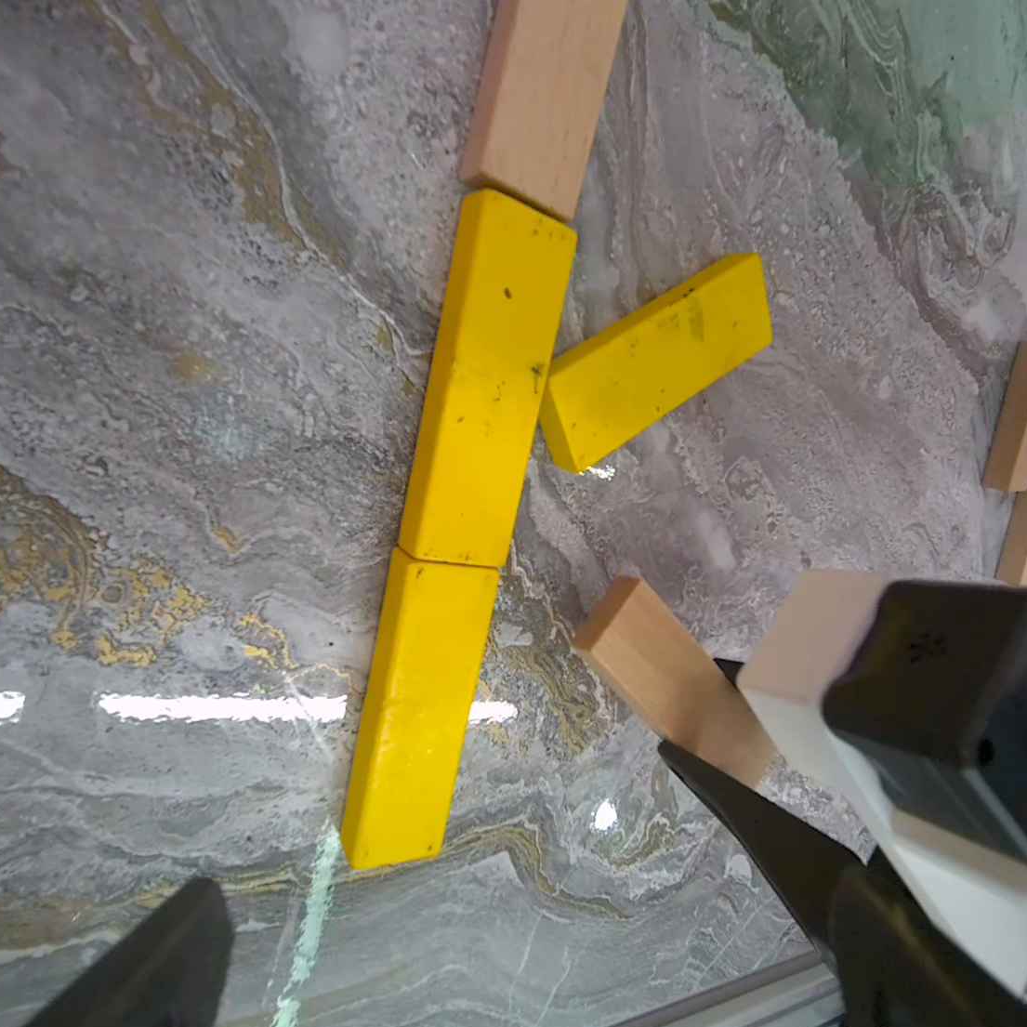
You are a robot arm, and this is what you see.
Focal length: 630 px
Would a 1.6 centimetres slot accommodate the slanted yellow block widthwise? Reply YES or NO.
NO

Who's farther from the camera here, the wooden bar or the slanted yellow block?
Looks like the slanted yellow block.

